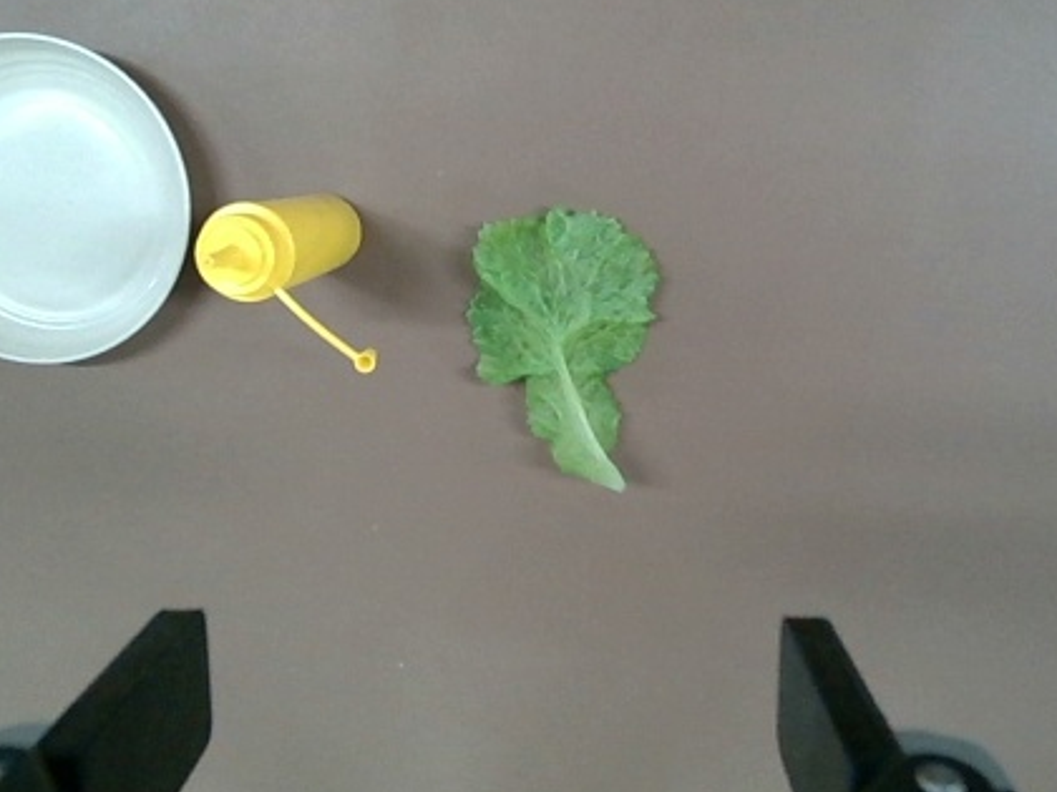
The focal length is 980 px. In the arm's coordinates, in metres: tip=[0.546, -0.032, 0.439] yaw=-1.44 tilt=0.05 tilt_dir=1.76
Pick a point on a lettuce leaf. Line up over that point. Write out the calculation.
Lettuce leaf: at (557, 313)
Where the gripper would land: (577, 301)
Offset right in the picture: about -0.012 m
Offset up in the picture: about -0.006 m
Picture right, in the arm's axes = (cos(yaw), sin(yaw)) = (cos(-1.44), sin(-1.44)) = (0.130, -0.991)
Picture up, in the arm's axes = (-sin(yaw), cos(yaw)) = (0.991, 0.130)
Move = offset right * picture right + offset up * picture up = -0.012 * (0.130, -0.991) + (-0.006) * (0.991, 0.130) = (-0.008, 0.011) m
Target = tip + move = (0.546, -0.032) + (-0.008, 0.011) = (0.538, -0.021) m
Distance to move = sqrt((-0.008)^2 + 0.011^2) = 0.014 m
Already lined up (within 0.02 m)? 0.014 < 0.02, so yes
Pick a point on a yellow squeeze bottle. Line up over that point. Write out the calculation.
Yellow squeeze bottle: at (255, 250)
Where the gripper would land: (577, 301)
Offset right in the picture: about -0.149 m
Offset up in the picture: about 0.043 m
Picture right, in the arm's axes = (cos(yaw), sin(yaw)) = (cos(-1.44), sin(-1.44)) = (0.130, -0.991)
Picture up, in the arm's axes = (-sin(yaw), cos(yaw)) = (0.991, 0.130)
Move = offset right * picture right + offset up * picture up = -0.149 * (0.130, -0.991) + 0.043 * (0.991, 0.130) = (0.023, 0.153) m
Target = tip + move = (0.546, -0.032) + (0.023, 0.153) = (0.569, 0.121) m
Distance to move = sqrt(0.023^2 + 0.153^2) = 0.155 m
Already lined up (within 0.02 m)? 0.155 >= 0.02, so no
